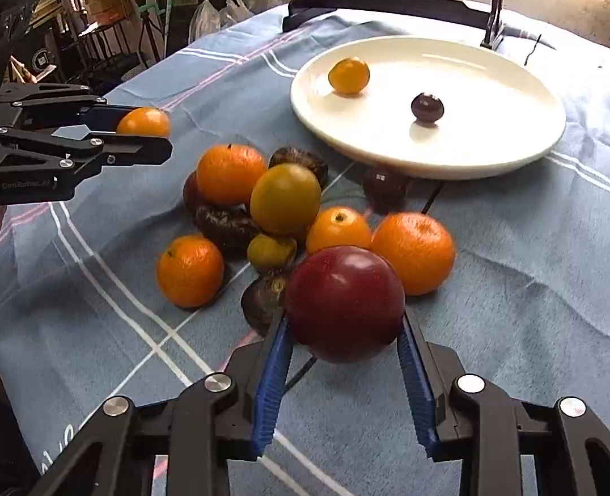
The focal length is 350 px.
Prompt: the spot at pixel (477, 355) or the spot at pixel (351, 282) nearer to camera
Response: spot at pixel (351, 282)

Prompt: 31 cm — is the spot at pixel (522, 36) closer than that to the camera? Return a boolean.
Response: False

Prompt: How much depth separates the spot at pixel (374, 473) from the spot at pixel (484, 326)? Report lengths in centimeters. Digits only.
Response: 3

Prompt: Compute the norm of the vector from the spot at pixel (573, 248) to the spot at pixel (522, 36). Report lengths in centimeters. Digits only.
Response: 47

